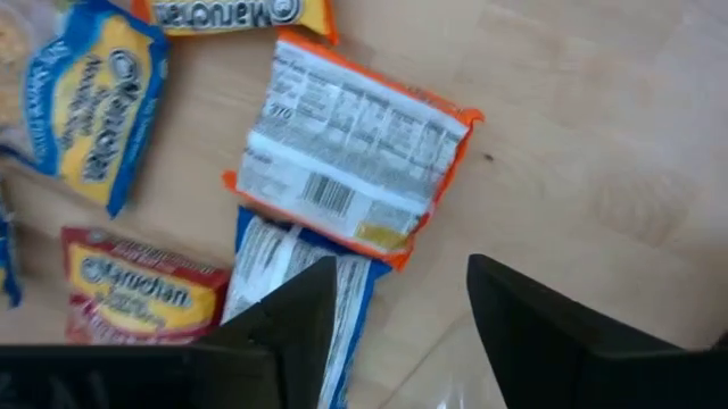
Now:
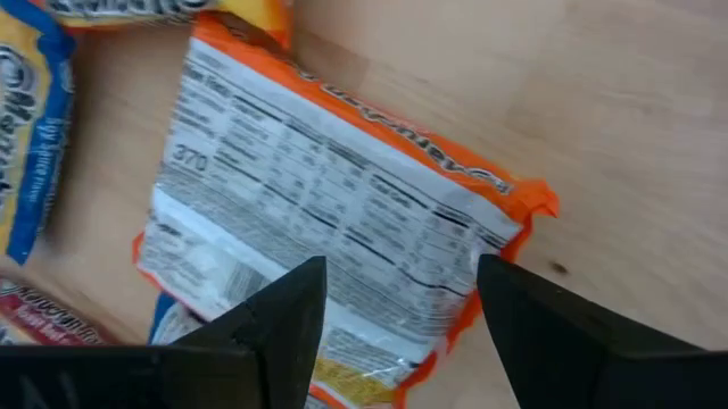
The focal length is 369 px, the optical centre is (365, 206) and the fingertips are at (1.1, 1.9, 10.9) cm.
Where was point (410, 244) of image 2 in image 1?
[414, 144]
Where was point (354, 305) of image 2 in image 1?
[384, 185]
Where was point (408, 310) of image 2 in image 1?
[415, 183]
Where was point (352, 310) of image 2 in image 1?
[384, 188]
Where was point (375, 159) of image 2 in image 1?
[393, 101]
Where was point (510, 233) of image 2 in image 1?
[463, 133]
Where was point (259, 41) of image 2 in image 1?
[316, 41]
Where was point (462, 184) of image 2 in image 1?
[438, 110]
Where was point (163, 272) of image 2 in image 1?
[257, 188]
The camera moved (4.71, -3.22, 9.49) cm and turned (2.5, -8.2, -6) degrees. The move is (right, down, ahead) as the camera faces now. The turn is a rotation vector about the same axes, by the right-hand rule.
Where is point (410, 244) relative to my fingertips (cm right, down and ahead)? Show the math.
In image 1: (414, 144)
Lens distortion: small
With the camera's turn undone = (414, 144) rotated by (-2.5, 8.2, 6) degrees = (474, 167)
Disparity in y = 167 - 244 = -77 px
Pixels from centre = 167 - 206 = -39 px
Depth = (focal length · move down - pixels from centre · move ahead) / disparity = (369 · (-3.22) - (-39) · 9.49) / (-77) = (-1188.18 - (-370.11)) / (-77) = -818.07 / (-77) = 10.6 cm
Right of the camera = (x - centre x) · depth / focal length = (410 - 365) · 10.6 / 369 = 1.3 cm
Down from the camera = (y - centre y) · depth / focal length = (244 - 206) · 10.6 / 369 = 1.1 cm
Offset = (right, down, depth) - fingertips = (1.3, 1.1, 10.6) - (1.1, 1.9, 10.9) = (0.2, -0.8, -0.3) cm
If I closed now, would that point be between the fingertips? yes
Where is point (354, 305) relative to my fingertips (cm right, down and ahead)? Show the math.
In image 1: (384, 185)
Lens distortion: small
With the camera's turn undone = (384, 185) rotated by (-2.5, 8.2, 6) degrees = (439, 206)
Disparity in y = 206 - 305 = -99 px
Pixels from centre = 206 - 206 = 0 px
Depth = (focal length · move down - pixels from centre · move ahead) / disparity = (369 · (-3.22) - 0 · 9.49) / (-99) = (-1188.18 - 0) / (-99) = -1188.18 / (-99) = 12.0 cm
Right of the camera = (x - centre x) · depth / focal length = (354 - 365) · 12.0 / 369 = -0.4 cm
Down from the camera = (y - centre y) · depth / focal length = (305 - 206) · 12.0 / 369 = 3.2 cm
Offset = (right, down, depth) - fingertips = (-0.4, 3.2, 12.0) - (1.1, 1.9, 10.9) = (-1.5, 1.3, 1.1) cm
If I closed now, would that point be between the fingertips? maybe
